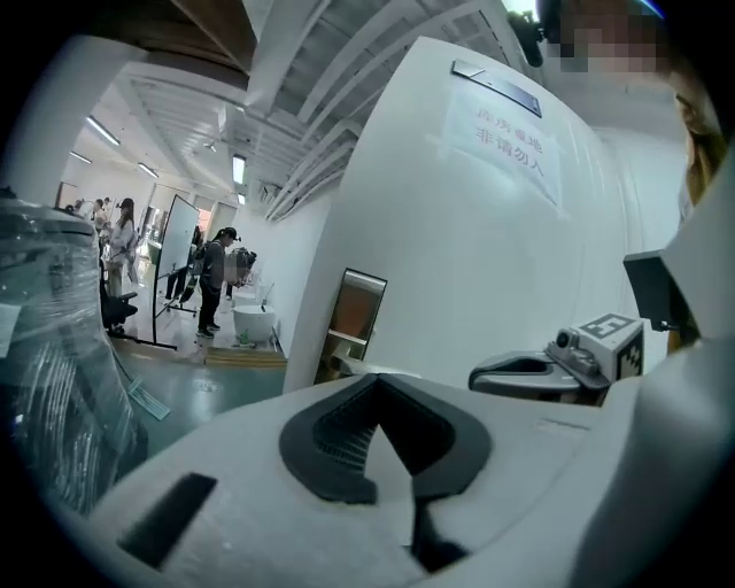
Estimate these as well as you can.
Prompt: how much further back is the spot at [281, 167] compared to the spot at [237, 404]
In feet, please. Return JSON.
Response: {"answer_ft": 3.9}

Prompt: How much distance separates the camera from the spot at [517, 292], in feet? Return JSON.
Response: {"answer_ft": 0.8}

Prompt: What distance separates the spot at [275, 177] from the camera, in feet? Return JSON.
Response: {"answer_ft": 8.2}

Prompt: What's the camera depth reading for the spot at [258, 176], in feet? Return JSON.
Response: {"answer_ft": 8.1}

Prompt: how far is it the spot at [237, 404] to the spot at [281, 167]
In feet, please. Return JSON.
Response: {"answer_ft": 9.9}

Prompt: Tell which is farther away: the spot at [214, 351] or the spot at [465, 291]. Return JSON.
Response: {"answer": "spot at [214, 351]"}

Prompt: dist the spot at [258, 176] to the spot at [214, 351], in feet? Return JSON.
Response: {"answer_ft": 9.6}

